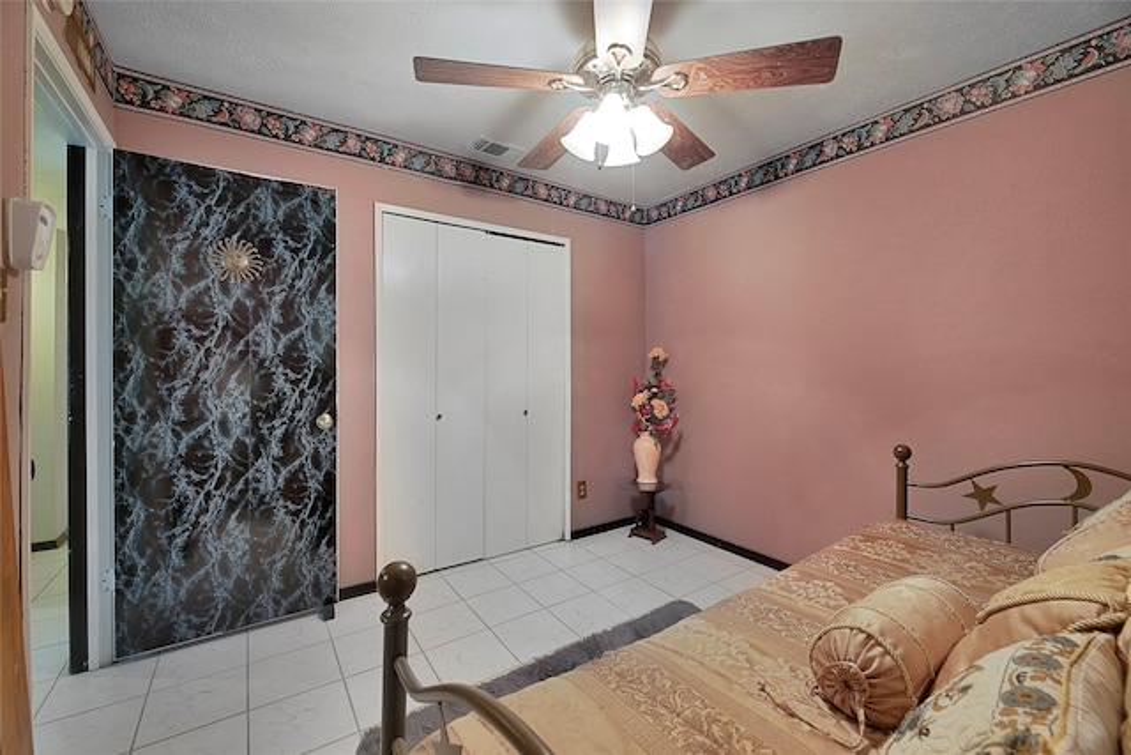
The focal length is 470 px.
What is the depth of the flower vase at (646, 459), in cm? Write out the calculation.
Endpoints: (645, 432), (649, 484)
True size ≈ 38.5 cm
Apparent size = sqrt((649 - 645)^2 + (484 - 432)^2) = 52 px
Depth = focal length * true size / apparent size = 470 * 38.5 / 52 = 348.0 cm
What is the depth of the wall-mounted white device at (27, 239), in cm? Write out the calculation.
Endpoints: (28, 198), (28, 271)
True size ≈ 16.7 cm
Apparent size = 271 - 198 = 73 px
Depth = focal length * true size / apparent size = 470 * 16.7 / 73 = 107.5 cm
